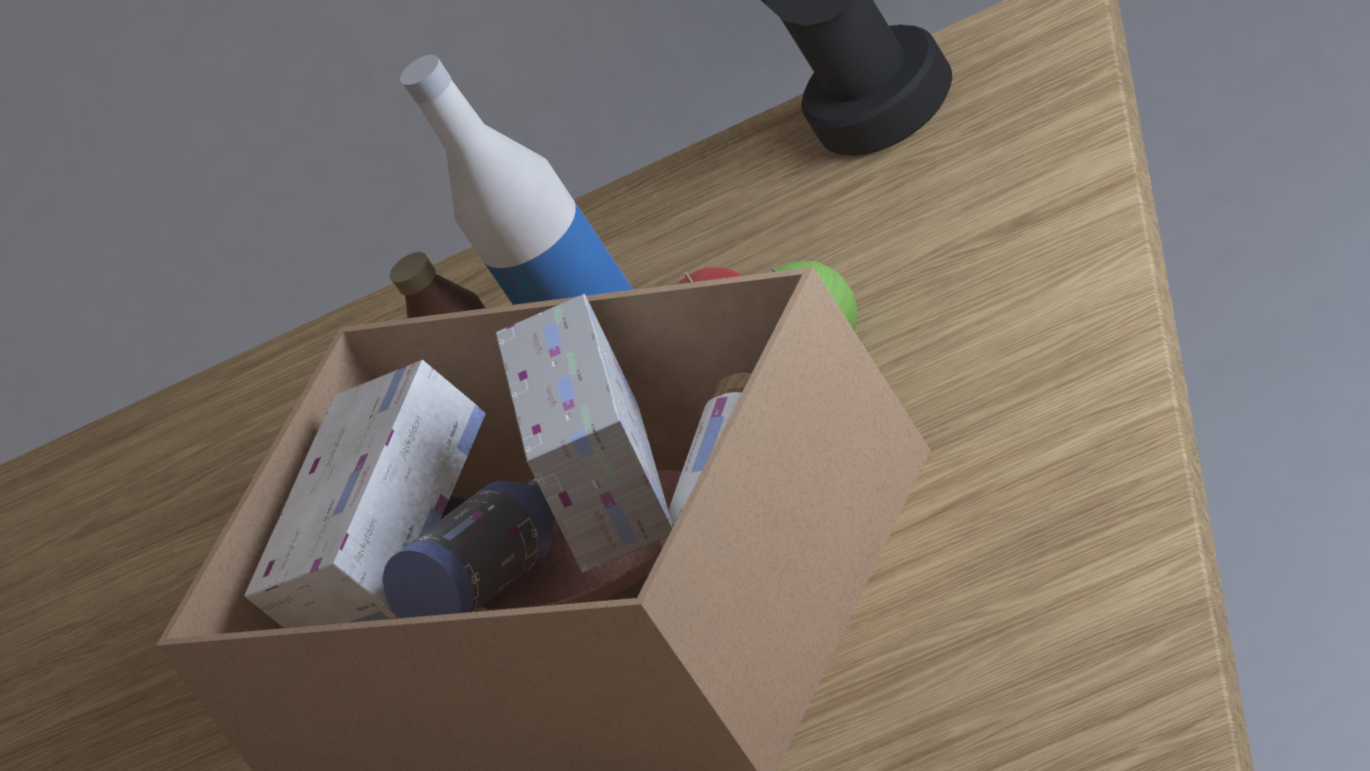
[request] Let me check the distance from the spot at <517, 449> to the box located at <583, 433>.
[reply] ~0.3 m
[request] Let me know the depth of the bottle located at <471, 552>.
[reply] ~3.6 m
[request] How far is the bottle located at <471, 552> located from the spot at <848, 321>?
[reply] ~0.3 m
